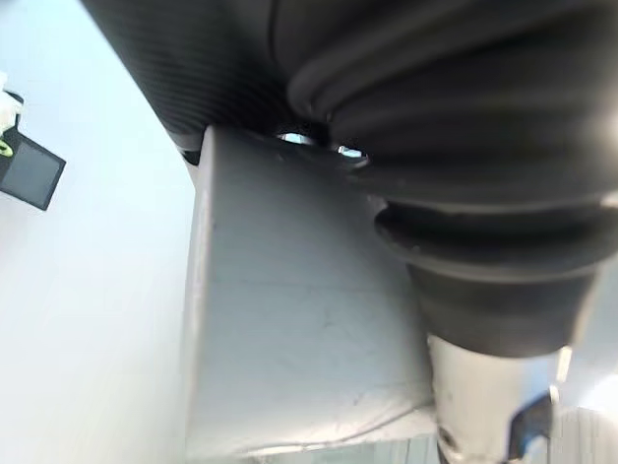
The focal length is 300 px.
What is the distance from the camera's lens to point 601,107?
4.3 centimetres

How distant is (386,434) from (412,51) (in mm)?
87

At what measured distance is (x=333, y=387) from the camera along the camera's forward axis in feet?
0.22

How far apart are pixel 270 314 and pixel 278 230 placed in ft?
0.07

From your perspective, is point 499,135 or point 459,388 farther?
point 459,388

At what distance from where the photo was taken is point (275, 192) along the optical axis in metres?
0.07

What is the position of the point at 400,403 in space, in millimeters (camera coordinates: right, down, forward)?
(23, 43, 73)

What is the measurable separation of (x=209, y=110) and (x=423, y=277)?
0.214ft

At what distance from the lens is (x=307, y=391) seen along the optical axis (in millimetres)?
66

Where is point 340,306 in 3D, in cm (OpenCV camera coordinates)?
(0.8, 1.8, 7.3)

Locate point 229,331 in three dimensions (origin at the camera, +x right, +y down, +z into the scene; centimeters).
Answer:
(-1.7, 2.2, 6.5)

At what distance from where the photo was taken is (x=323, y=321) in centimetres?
7.1

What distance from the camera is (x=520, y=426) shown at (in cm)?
6.7

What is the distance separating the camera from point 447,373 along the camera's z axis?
0.228ft

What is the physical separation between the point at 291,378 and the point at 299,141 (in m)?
0.07

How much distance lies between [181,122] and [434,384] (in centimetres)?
9.6

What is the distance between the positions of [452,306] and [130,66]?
88mm

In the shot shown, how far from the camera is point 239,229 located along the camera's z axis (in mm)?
70

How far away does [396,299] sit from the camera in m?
0.08

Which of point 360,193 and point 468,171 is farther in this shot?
point 360,193
